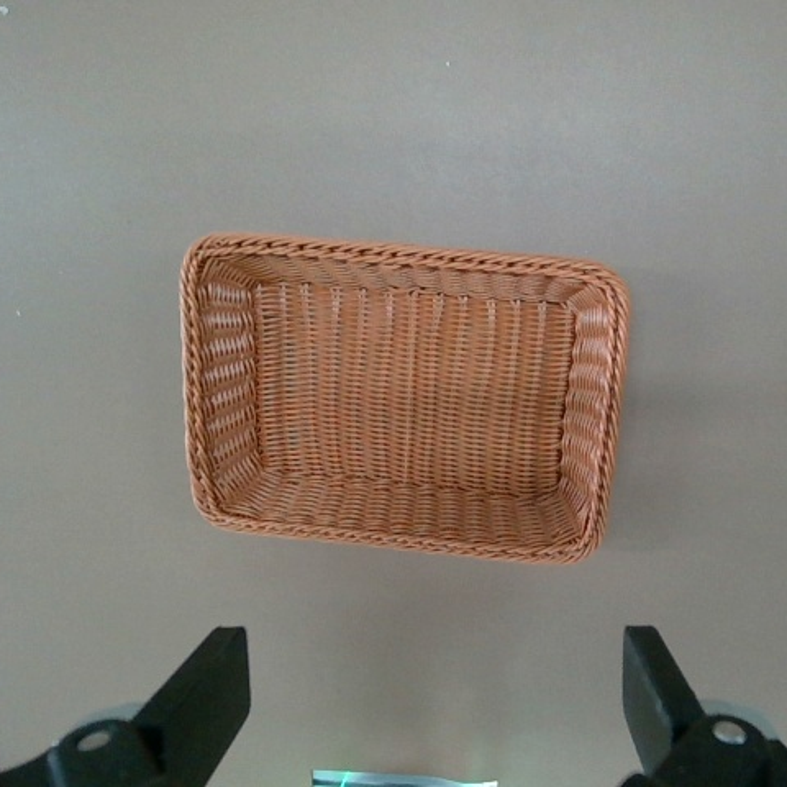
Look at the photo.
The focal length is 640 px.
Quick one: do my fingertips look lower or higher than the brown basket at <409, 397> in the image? Lower.
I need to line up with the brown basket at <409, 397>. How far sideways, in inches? 2.0 in to the left.
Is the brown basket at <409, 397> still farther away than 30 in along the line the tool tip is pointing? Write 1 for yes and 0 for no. 0
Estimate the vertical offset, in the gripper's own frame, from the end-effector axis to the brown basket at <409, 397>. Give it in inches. 1.2 in up.
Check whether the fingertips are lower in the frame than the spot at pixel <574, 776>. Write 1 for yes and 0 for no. 0.
